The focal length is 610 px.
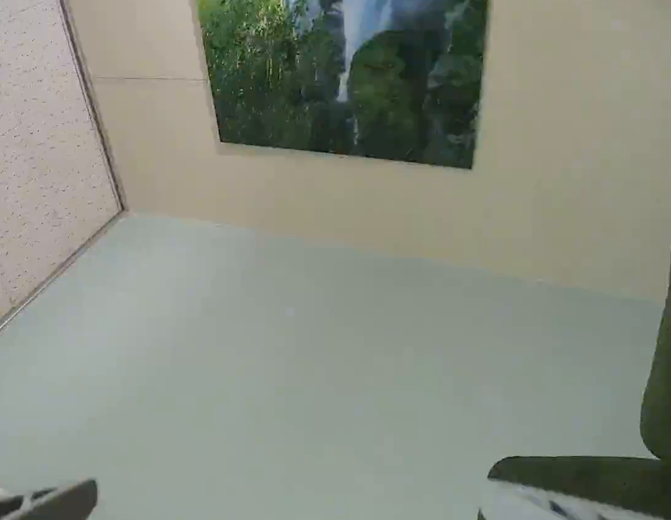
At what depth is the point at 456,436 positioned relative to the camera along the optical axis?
139.2 cm

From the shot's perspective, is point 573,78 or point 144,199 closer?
point 573,78

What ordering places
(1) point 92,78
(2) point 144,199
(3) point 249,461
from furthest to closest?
1. (2) point 144,199
2. (1) point 92,78
3. (3) point 249,461

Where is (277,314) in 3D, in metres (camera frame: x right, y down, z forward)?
(-0.164, 0.154, 1.762)

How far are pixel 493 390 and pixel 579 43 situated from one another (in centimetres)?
86.0

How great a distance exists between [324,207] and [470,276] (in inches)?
20.05

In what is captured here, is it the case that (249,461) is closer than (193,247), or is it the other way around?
(249,461)

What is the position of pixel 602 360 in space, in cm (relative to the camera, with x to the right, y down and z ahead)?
(70.7, 25.7, 157.7)

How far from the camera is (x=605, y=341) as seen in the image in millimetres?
1626

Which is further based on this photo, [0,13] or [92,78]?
[92,78]

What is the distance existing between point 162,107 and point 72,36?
401mm

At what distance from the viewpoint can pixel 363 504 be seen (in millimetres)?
1246

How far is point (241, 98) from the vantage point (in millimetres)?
1848

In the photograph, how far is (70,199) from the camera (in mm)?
2038

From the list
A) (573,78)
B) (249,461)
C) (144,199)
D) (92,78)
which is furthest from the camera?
(144,199)

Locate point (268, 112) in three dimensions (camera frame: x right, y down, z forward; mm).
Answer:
(-195, -452, 1838)

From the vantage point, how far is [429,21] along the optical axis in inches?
60.70

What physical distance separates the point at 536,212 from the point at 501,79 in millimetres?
388

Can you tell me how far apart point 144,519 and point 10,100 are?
131.7 cm

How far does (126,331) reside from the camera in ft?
5.683

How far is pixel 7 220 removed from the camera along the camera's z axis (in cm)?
179.3

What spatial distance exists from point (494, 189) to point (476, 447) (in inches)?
29.04

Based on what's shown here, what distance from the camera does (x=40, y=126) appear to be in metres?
1.877
